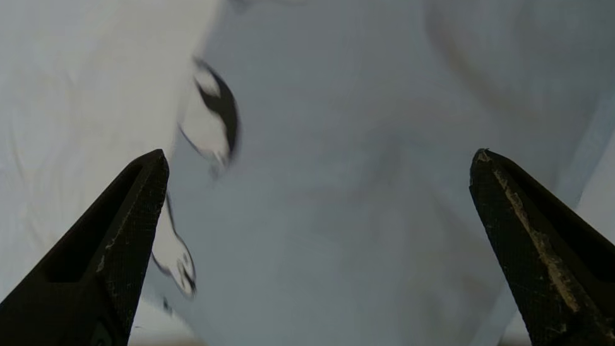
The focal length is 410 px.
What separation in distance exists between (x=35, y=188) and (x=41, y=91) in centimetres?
16.2

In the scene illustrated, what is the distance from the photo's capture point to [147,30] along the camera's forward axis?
1.802ft

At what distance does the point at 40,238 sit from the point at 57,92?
238mm

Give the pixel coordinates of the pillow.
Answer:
(350,201)

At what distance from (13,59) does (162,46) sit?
0.371 meters

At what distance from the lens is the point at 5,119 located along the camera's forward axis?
70.0 centimetres

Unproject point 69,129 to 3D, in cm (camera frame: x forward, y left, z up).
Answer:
(61.6, 37.4, 6.8)

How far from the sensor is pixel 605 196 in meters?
0.322

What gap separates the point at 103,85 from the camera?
586 millimetres

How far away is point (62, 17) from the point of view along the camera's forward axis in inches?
25.19

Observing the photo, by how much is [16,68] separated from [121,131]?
309 millimetres

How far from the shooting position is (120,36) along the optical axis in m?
0.573

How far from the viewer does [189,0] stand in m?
0.516

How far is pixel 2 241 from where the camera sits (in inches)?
26.77

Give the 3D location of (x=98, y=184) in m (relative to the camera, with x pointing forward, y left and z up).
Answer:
(0.578, 0.307, -0.016)
